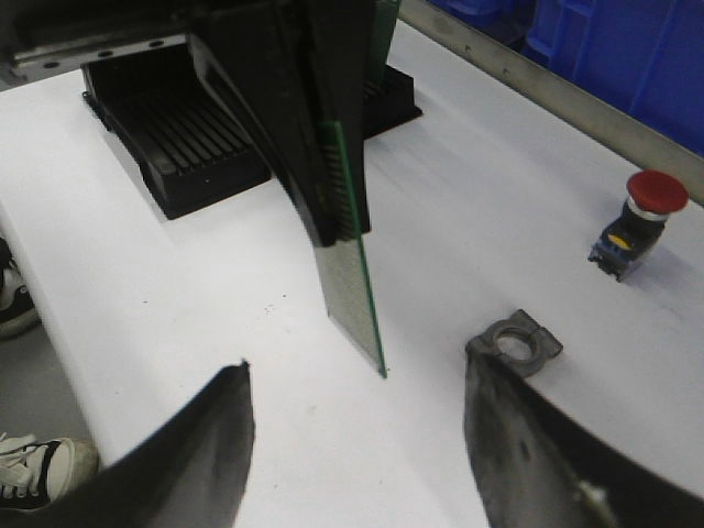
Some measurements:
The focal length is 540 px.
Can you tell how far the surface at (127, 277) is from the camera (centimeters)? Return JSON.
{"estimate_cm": 39.5}

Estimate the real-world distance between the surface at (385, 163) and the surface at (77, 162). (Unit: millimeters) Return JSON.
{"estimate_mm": 271}

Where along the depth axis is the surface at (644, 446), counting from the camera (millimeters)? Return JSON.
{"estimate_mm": 328}

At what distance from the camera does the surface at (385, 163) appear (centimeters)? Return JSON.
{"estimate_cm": 49.4}

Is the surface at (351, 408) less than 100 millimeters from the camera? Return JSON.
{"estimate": false}

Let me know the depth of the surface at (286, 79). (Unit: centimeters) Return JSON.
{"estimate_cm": 15.2}

